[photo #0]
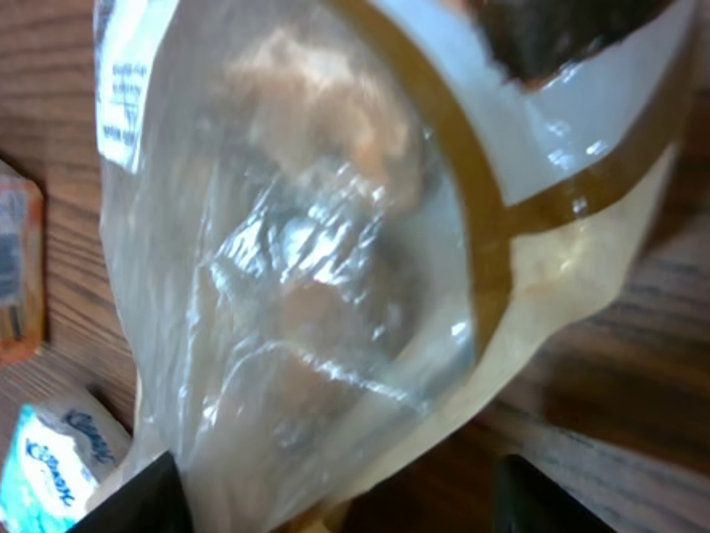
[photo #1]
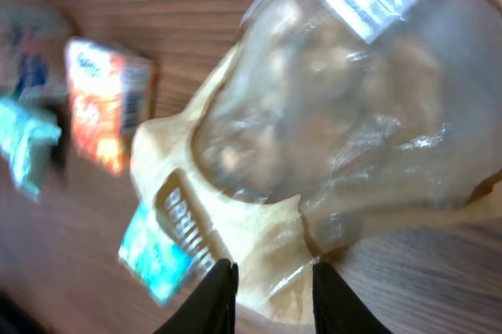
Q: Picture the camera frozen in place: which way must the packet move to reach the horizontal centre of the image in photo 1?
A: right
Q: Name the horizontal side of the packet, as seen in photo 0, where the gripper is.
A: right
